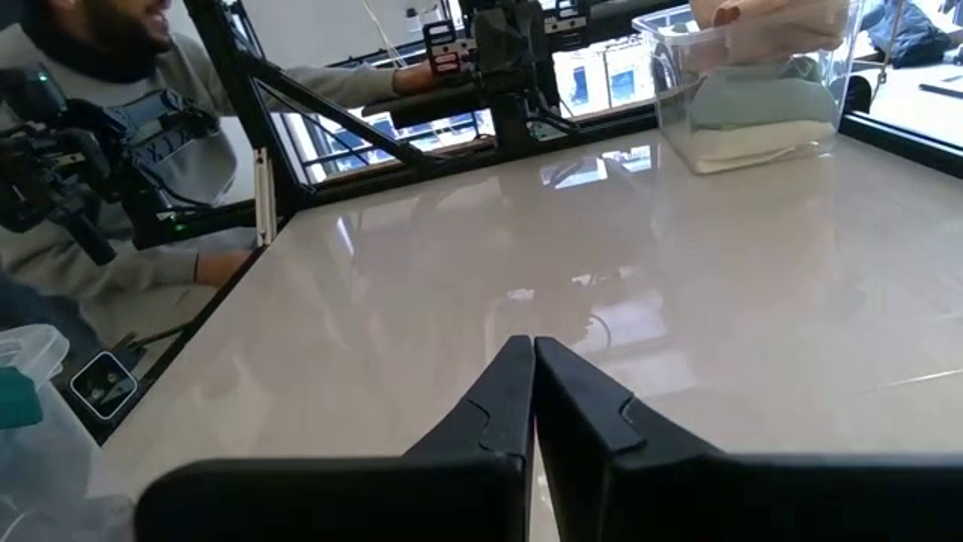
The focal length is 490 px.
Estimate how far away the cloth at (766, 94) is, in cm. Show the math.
Physical size ~ 12.8 cm
Edges: (693, 99), (828, 91)
Size in the image = sqrt((828 - 693)**2 + (99 - 91)**2) = 135 px
Distance from the camera = focal length * physical size / size in the image = 490 * 12.8 / 135 = 46.5 cm
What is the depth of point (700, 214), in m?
0.460
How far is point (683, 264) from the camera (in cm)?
39.7
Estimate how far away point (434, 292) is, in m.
0.449
